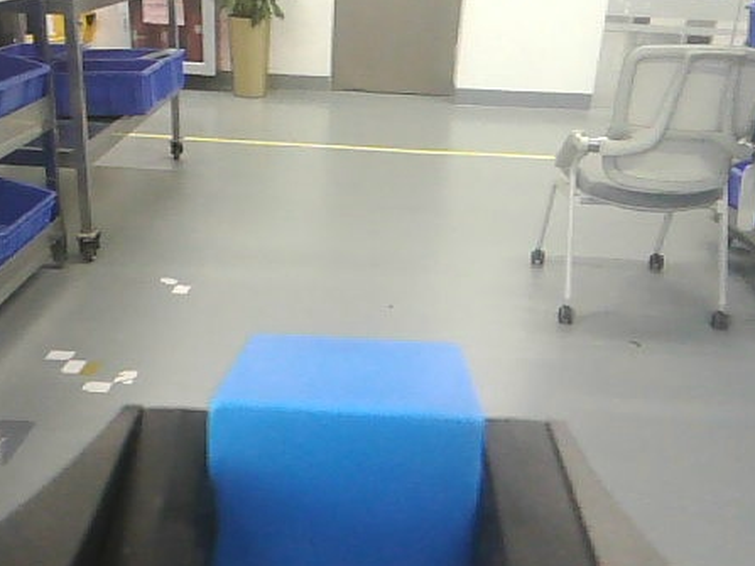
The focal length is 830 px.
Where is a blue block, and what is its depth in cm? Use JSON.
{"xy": [345, 441], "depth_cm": 9.5}
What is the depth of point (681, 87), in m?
2.25
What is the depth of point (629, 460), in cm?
187.3
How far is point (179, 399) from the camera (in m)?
2.08
